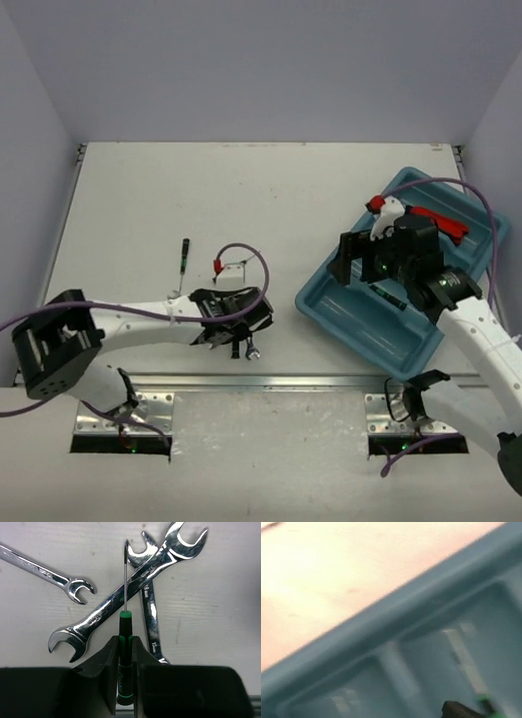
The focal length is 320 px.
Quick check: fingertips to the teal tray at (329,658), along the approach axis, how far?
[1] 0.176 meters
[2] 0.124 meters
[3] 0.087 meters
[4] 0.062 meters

[3] 0.087 meters

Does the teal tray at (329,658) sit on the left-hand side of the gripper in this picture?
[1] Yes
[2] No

[1] Yes

